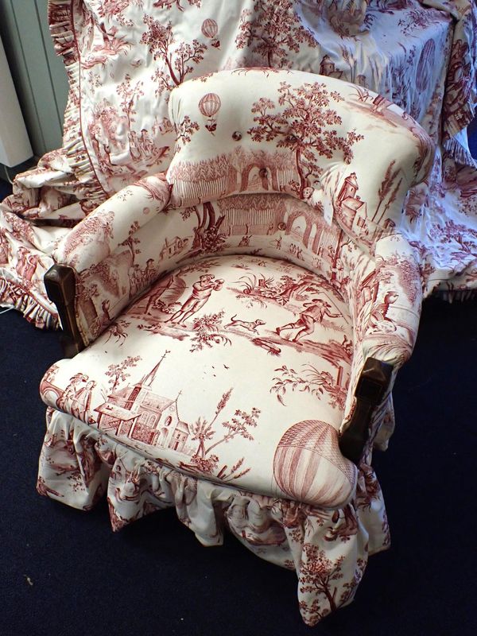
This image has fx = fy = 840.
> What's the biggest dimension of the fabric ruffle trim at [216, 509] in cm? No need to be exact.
61 cm
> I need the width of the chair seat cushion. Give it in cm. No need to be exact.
50 cm
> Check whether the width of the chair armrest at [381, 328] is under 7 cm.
no
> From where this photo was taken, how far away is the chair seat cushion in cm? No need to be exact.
143 cm
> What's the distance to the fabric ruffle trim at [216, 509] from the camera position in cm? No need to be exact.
150 cm
